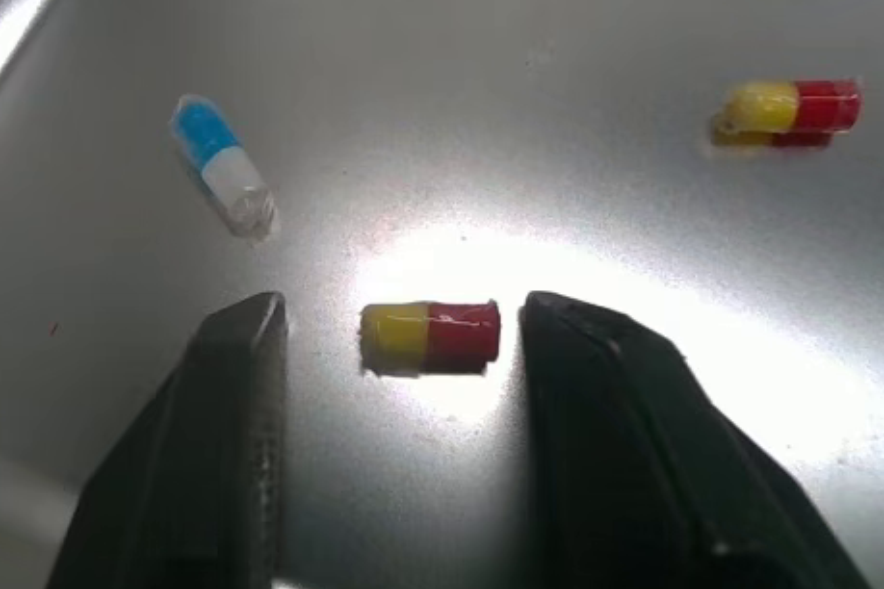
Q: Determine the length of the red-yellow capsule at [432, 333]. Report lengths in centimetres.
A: about 1.9 cm
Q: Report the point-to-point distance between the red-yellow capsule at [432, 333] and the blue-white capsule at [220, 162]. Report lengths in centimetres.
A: about 3.9 cm
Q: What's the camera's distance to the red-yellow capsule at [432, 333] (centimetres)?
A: about 9.8 cm
